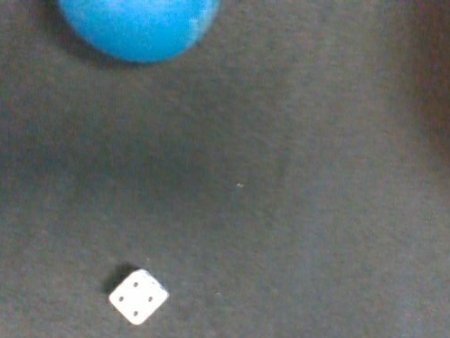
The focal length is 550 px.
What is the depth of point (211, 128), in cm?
23.8
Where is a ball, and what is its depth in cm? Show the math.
Pixel: (133, 31)
Edges: (75, 31), (206, 31)
Span in pixels = 206 - 75 = 131 px
Physical span ≈ 4.8 cm
Depth = focal length · physical span / span in pixels = 550 · 4.8 / 131 = 20.2 cm
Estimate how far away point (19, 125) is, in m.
0.24
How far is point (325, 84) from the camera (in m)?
0.24
